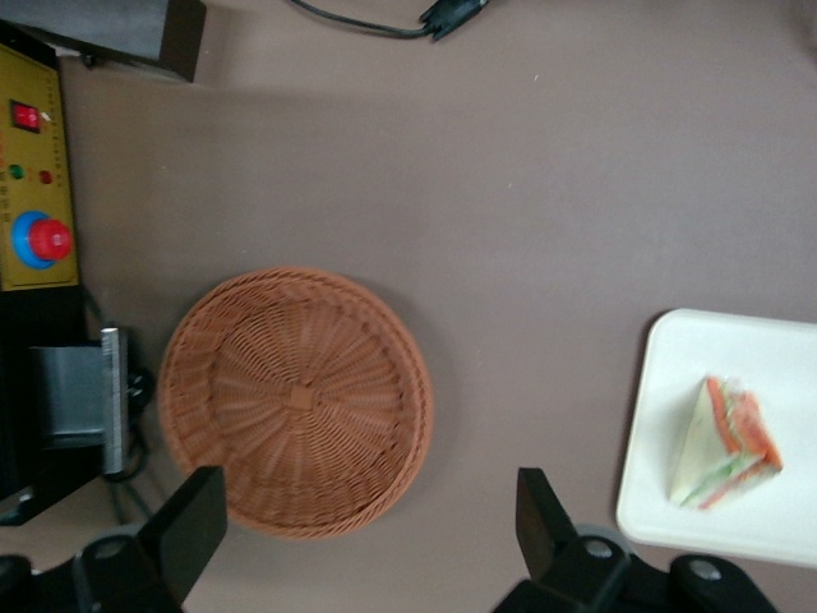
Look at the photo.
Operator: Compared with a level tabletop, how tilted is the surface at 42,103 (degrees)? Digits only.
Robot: 89
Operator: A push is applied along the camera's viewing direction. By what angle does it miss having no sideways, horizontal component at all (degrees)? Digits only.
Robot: 7
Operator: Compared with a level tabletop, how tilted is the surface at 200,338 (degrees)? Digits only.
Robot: 58
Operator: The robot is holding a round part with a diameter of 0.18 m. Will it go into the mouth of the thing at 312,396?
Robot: Yes
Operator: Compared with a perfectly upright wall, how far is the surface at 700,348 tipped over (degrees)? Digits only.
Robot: 89
